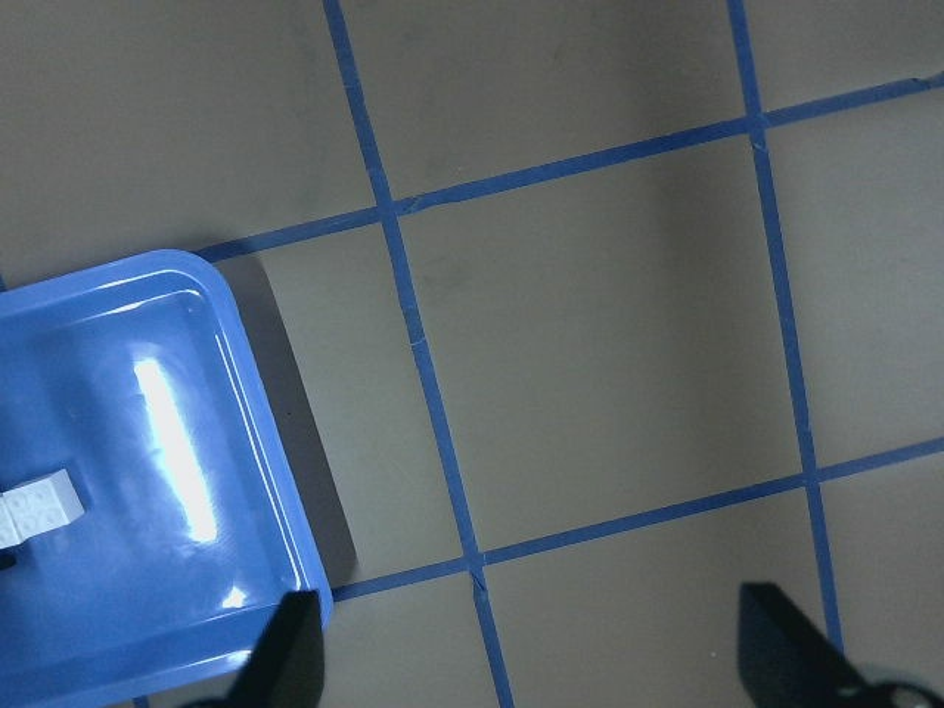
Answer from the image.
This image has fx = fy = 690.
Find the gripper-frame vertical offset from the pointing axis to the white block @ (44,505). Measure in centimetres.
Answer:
down: 6.5
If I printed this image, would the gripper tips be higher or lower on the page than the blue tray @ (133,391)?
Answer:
lower
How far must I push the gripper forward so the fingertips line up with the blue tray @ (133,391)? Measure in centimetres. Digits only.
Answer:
27.7
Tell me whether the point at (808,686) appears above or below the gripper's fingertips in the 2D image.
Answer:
below
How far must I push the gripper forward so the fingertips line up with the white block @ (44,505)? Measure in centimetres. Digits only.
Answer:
25.7
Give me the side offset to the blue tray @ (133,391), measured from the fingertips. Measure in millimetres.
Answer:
left: 230
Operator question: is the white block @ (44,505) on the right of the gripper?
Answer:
no
